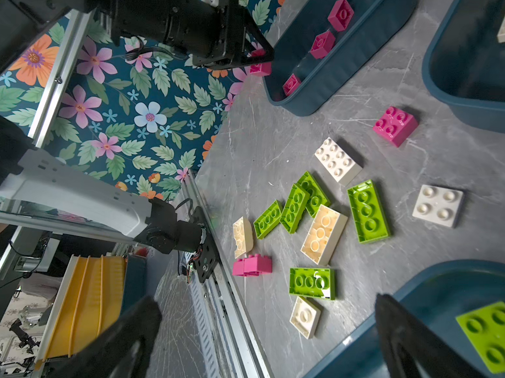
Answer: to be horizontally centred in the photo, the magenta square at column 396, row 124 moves left.
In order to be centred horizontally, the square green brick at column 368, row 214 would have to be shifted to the left.
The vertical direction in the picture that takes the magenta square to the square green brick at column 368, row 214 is down.
